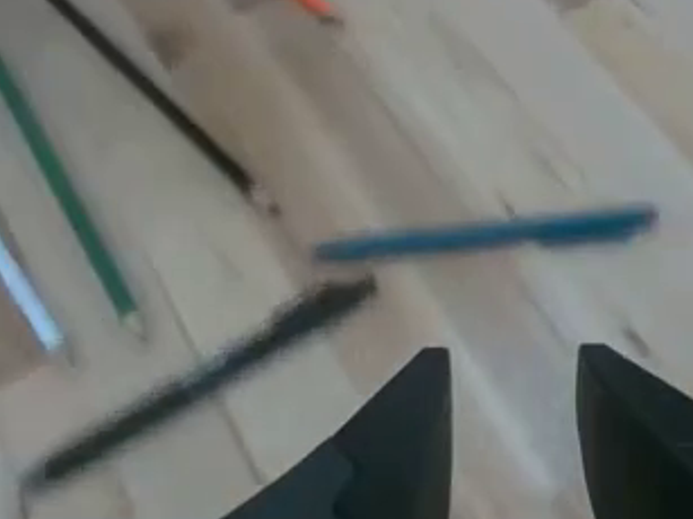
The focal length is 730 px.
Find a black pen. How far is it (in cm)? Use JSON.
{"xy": [330, 301], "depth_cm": 28.8}
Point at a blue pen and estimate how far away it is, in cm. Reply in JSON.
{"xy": [610, 222], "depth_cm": 30.6}
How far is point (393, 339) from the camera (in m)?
0.287
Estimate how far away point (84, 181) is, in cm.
31.4
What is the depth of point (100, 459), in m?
0.264
